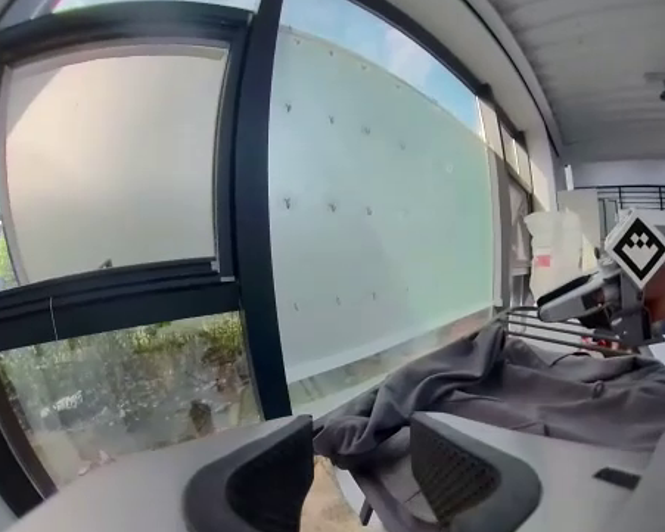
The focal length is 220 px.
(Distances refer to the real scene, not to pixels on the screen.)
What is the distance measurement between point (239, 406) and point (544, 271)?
1389 mm

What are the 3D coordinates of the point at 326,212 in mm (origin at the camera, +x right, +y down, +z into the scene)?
(-20, -172, 726)

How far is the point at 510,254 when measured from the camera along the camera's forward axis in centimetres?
134.7

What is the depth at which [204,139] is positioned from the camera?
54.4 centimetres

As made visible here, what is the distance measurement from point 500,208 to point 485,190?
18.9cm

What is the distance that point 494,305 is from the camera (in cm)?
138.5

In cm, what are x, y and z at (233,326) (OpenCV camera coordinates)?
(-27.4, 15.8, 57.6)

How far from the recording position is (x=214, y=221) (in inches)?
20.53

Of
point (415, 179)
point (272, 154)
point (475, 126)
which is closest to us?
point (272, 154)

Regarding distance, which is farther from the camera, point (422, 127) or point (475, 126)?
point (475, 126)

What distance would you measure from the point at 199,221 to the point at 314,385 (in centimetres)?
60.1

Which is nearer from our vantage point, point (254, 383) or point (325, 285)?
point (254, 383)

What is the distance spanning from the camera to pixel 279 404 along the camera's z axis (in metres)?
0.505

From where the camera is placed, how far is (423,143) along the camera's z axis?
984 millimetres

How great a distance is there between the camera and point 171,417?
470mm

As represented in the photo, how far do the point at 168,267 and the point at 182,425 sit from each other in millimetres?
449

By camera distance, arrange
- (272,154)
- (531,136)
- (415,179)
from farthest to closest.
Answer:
(531,136)
(415,179)
(272,154)

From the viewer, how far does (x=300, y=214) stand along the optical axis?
68.1cm

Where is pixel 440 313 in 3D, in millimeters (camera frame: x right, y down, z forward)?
(553, 232, 1037)

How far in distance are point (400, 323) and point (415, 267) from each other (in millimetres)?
256

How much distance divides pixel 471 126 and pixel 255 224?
1616mm

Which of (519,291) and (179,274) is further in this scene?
(519,291)

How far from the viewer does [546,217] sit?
2.588ft
